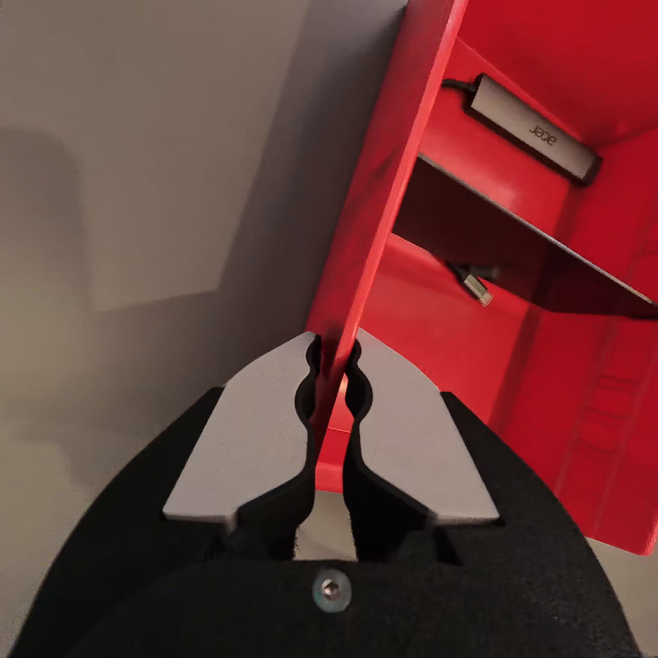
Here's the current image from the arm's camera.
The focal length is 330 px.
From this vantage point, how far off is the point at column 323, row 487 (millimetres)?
About 180mm.
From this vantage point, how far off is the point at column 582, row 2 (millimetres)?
About 191mm.
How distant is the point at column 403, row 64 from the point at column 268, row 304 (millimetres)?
About 132mm.
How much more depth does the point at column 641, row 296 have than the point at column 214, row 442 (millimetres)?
About 106mm.
